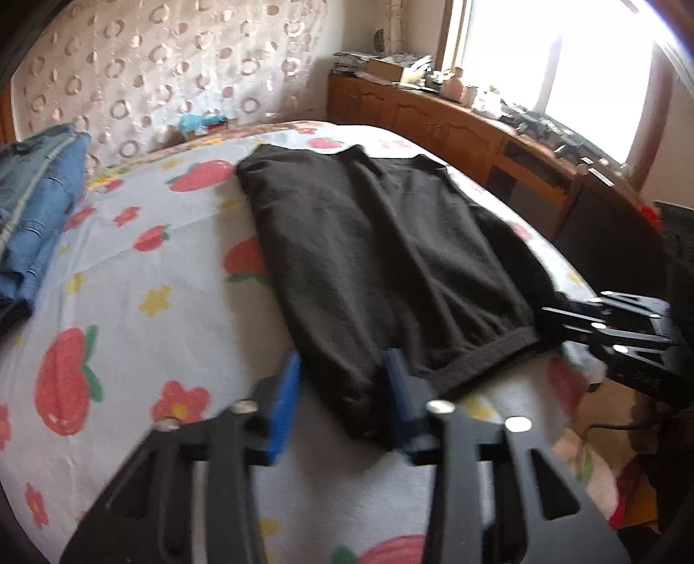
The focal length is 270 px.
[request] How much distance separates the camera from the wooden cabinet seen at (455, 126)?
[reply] 108.8 centimeters.
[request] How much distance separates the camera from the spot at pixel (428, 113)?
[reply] 117.6 centimeters.
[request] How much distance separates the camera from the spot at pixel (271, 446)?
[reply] 6.4 centimeters.
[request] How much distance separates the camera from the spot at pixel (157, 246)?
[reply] 17.2 centimeters.
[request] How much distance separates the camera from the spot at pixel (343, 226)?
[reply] 18.5 centimeters.
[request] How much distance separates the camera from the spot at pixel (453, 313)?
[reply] 14.3 centimeters.
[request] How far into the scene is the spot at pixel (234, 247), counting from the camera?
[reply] 17.8 centimeters.
